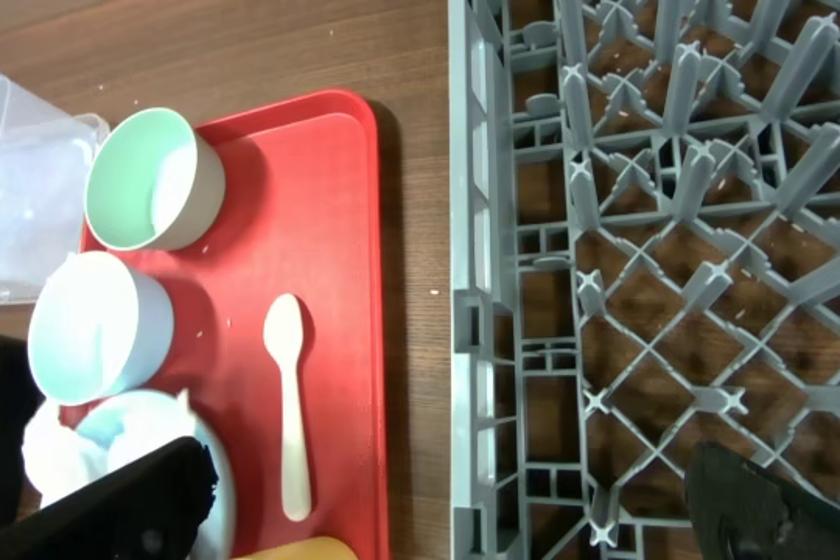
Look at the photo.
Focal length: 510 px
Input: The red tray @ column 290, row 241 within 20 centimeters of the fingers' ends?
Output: Nope
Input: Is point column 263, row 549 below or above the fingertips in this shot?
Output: Below
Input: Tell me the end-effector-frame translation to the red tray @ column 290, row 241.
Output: Left: 12.3 centimeters, then down: 6.5 centimeters, then forward: 29.5 centimeters
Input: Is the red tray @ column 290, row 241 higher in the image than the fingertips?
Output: Yep
